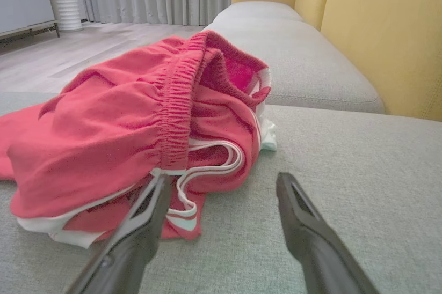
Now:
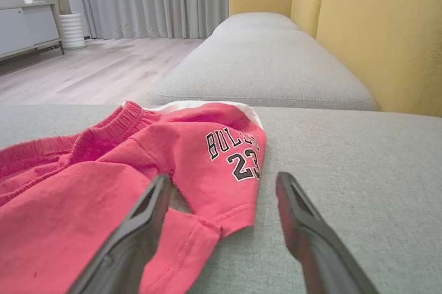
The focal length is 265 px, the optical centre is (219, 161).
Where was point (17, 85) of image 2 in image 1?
[9, 67]
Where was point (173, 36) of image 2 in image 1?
[172, 23]
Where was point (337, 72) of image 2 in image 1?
[343, 68]
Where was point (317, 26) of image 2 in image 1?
[322, 18]
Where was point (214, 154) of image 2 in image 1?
moved
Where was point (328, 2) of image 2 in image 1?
out of view
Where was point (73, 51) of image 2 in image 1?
[69, 33]
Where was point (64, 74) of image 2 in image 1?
[58, 58]
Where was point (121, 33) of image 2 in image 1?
[120, 17]
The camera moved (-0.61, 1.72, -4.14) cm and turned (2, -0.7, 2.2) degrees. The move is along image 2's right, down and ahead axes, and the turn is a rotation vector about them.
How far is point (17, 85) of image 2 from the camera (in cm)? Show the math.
Match in image 1: (9, 67)
Lens distortion: too large to triangulate
Depth ≈ 188.4 cm
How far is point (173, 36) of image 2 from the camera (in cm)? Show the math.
Match in image 1: (172, 23)
Lens distortion: small
With the camera's turn undone = (172, 23) rotated by (-2, 0.7, -2.2) degrees = (171, 37)
Parallax in x = 171 - 173 = -2 px, too small to triangulate
Depth ≈ 357.6 cm
